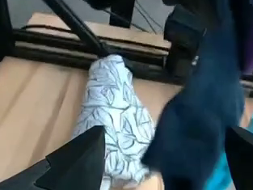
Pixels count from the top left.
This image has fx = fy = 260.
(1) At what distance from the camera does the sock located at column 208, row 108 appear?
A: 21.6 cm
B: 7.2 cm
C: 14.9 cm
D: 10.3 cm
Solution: D
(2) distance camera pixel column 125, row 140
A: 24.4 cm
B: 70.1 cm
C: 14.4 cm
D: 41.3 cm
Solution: D
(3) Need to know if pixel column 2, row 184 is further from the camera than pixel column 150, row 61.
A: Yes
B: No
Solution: B
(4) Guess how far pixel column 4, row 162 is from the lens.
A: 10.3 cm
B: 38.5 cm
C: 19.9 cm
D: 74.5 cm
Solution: B
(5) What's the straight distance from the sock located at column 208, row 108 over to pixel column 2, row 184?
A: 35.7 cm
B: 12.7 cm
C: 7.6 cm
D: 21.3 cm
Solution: C
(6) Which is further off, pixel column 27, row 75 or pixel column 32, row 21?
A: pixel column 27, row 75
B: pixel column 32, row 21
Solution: B
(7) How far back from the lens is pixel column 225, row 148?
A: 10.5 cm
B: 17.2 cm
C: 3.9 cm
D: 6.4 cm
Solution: A
